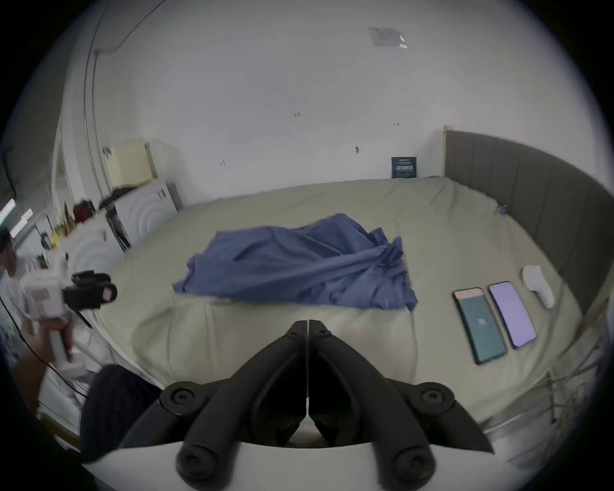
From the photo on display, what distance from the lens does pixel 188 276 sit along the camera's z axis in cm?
47.4

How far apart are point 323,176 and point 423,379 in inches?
47.35

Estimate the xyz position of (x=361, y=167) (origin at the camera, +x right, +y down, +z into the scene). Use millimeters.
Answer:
(359, -515, 1104)

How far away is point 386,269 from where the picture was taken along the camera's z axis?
0.355 meters

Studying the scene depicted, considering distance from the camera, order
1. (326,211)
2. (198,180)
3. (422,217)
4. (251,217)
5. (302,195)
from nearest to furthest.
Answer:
1. (422,217)
2. (326,211)
3. (251,217)
4. (302,195)
5. (198,180)

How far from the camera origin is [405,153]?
984 millimetres

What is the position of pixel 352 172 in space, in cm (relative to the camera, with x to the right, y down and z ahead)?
(30.3, -48.6, 113.4)

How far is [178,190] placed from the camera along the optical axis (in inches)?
56.08

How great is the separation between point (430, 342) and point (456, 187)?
2.861 ft

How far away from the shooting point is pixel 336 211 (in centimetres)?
68.8

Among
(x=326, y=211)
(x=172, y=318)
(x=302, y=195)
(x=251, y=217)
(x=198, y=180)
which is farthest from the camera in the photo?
(x=198, y=180)

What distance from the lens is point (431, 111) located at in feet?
2.543

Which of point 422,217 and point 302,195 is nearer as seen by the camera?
point 422,217

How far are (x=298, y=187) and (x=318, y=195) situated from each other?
0.286 m

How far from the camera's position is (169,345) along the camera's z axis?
0.285 metres

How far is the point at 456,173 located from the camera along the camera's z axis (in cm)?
74.3

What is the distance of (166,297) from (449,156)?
148.1 cm

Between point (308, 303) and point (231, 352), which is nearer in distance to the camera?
point (231, 352)

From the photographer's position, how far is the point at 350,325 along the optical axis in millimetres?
299

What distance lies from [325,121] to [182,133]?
1.197 meters

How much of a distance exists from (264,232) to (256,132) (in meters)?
0.899

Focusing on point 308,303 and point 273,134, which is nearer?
point 308,303

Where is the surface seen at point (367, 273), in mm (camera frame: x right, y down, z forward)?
(121, 57, 347)
